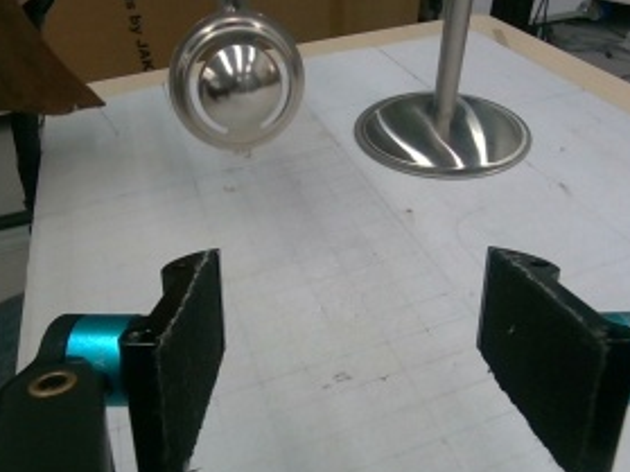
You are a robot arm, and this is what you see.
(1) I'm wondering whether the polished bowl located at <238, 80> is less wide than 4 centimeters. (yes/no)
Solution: no
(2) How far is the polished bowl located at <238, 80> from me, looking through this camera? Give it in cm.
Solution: 24.7 centimeters
